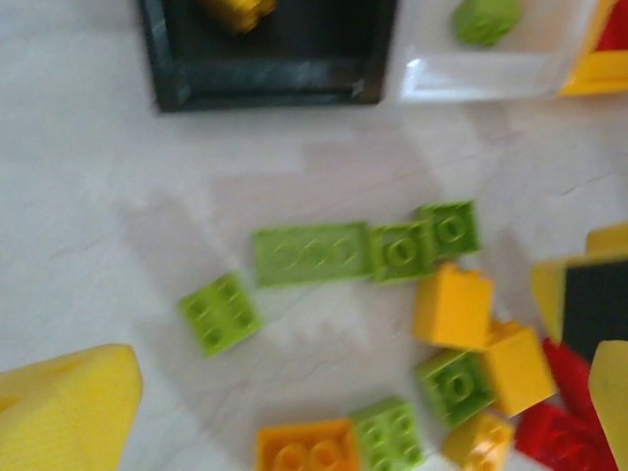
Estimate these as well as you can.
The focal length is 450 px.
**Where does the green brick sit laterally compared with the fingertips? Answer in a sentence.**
Measured sideways from the fingers, the position of the green brick is 0.078 m to the right.

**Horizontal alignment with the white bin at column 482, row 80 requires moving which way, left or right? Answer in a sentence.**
To bring the tool in line with the white bin, nudge it right.

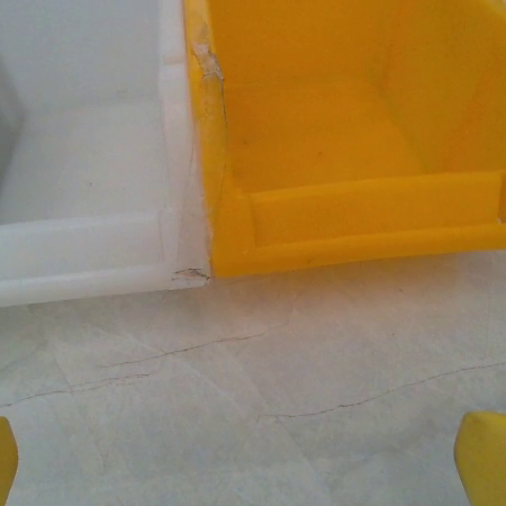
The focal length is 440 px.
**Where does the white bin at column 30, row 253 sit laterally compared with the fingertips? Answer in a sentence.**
Measured sideways from the fingers, the position of the white bin at column 30, row 253 is 0.070 m to the left.

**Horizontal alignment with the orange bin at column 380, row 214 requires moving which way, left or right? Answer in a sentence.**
To bring the tool in line with the orange bin at column 380, row 214, nudge it right.

